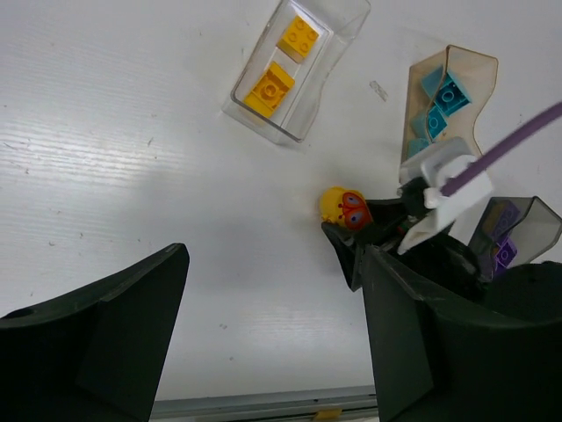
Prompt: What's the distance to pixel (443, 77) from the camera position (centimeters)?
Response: Approx. 39.5 cm.

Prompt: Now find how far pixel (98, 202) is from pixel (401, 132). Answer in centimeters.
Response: Approx. 36.4 cm.

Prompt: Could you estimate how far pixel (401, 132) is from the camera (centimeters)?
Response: Approx. 44.6 cm.

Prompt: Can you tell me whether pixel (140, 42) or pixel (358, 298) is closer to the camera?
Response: Pixel (140, 42).

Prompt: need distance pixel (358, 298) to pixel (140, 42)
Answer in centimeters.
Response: Approx. 38.0 cm.

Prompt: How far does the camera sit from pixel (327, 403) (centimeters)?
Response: Approx. 44.5 cm.

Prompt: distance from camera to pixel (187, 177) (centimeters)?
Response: Approx. 35.7 cm.

